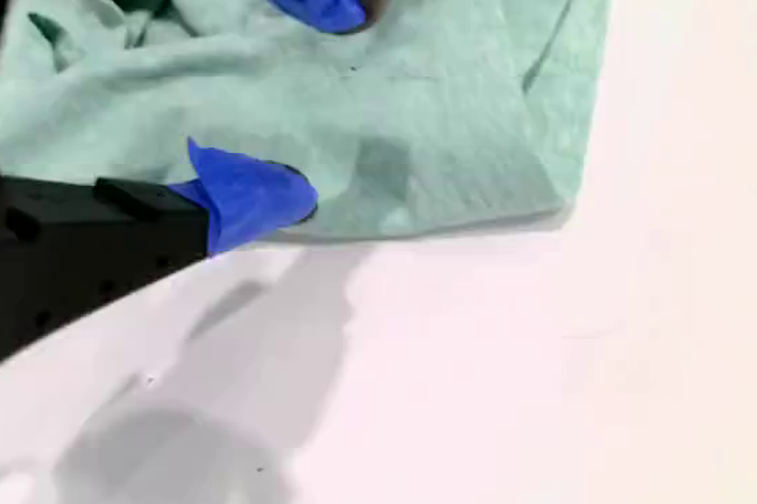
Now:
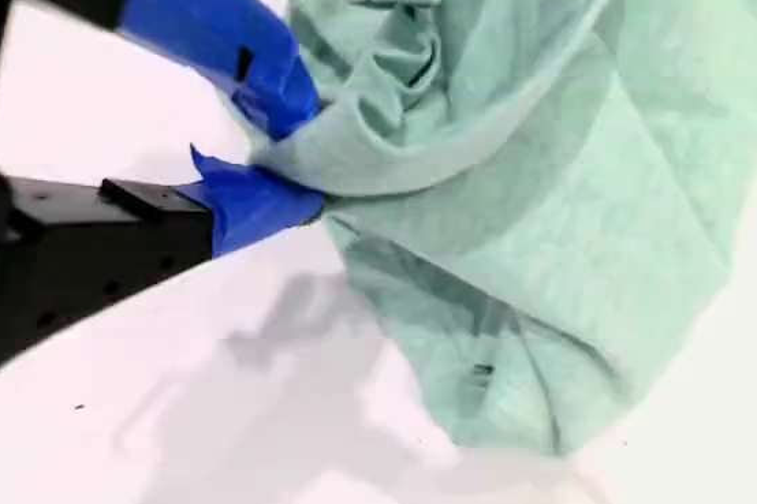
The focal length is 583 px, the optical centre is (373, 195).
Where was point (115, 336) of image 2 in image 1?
out of view
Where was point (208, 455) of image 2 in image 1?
out of view
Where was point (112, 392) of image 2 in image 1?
out of view
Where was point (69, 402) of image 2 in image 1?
out of view
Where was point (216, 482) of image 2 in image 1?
out of view
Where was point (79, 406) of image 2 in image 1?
out of view
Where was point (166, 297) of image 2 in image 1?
out of view
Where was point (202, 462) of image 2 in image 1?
out of view
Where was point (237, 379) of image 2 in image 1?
out of view
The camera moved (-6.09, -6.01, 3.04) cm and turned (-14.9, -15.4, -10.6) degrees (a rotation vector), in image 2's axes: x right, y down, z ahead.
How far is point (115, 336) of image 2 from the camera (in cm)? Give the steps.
Match in image 1: out of view, so can't triangulate
Depth ≈ 23.7 cm
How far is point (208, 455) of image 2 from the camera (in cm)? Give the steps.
Match in image 1: out of view, so can't triangulate
Depth ≈ 20.5 cm
